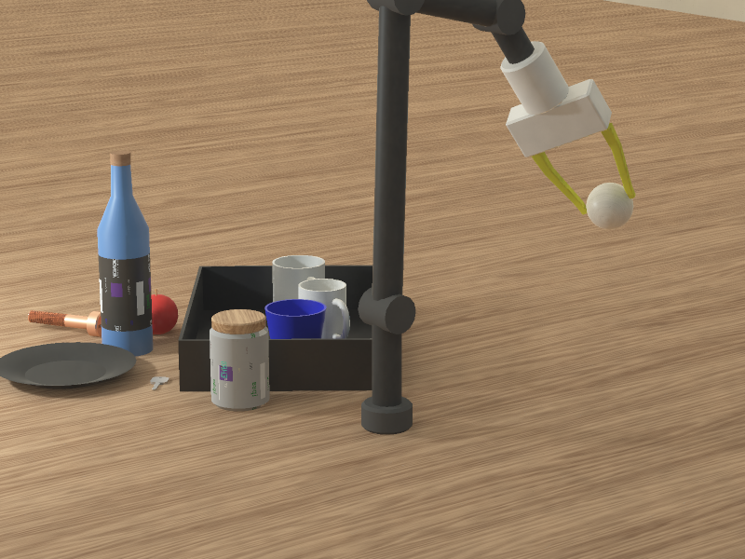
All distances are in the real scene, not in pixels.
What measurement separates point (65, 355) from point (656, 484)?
3.089 feet

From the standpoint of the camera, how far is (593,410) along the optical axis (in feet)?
8.518

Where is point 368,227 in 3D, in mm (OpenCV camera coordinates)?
(-8, -97, 3594)

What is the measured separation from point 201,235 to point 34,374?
0.847 meters

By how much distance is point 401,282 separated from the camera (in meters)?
2.474

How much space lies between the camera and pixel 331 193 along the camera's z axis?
3876 millimetres

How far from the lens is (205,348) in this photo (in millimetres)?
2659

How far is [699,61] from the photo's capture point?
5519 millimetres

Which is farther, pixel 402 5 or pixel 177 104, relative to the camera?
pixel 177 104

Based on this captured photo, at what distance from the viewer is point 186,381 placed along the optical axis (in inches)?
105.17

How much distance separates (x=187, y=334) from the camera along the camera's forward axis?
108.43 inches

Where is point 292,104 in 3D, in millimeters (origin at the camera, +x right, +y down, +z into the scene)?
(-202, -443, 4848)

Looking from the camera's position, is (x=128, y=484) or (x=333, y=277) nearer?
(x=128, y=484)

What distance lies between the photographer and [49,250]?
343.8 cm

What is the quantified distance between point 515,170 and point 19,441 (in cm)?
182.2

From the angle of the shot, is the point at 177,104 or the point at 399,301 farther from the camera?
the point at 177,104

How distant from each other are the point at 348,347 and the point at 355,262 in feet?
2.303
